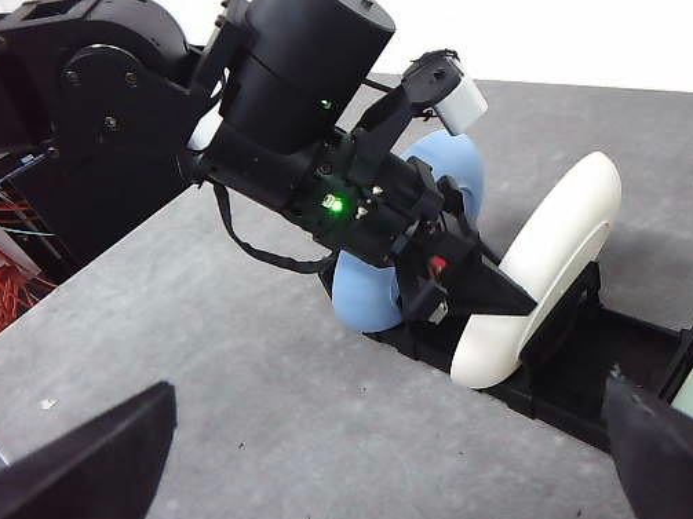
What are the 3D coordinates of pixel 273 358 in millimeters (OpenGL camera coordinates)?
(-74, -102, -646)

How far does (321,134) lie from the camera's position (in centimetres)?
33.4

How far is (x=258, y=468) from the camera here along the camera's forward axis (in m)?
0.547

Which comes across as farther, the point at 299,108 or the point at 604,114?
the point at 604,114

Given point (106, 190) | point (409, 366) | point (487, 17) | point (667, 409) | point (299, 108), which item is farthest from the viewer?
point (106, 190)

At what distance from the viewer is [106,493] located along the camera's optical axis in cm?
9.7

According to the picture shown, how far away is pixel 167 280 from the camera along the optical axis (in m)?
0.830

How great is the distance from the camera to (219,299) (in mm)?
758

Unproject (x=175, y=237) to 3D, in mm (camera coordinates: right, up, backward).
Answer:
(-241, 31, -905)

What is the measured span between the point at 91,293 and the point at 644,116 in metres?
0.742

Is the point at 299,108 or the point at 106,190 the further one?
the point at 106,190

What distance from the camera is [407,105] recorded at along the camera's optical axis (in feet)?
1.071

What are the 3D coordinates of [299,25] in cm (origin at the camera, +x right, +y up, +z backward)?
(-2.1, 10.7, -28.6)

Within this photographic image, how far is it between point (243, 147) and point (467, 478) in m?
0.300

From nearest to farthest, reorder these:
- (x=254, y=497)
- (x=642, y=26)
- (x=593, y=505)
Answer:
(x=593, y=505), (x=254, y=497), (x=642, y=26)

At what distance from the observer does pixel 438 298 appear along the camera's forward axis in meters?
0.377

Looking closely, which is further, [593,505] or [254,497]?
[254,497]

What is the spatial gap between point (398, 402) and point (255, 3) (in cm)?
35.9

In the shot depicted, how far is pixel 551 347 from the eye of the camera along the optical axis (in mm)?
484

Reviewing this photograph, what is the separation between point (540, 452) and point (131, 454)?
0.416 metres

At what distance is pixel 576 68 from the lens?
81.3 cm

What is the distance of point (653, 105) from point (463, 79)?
20.27 inches

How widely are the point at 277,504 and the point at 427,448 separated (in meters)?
0.130
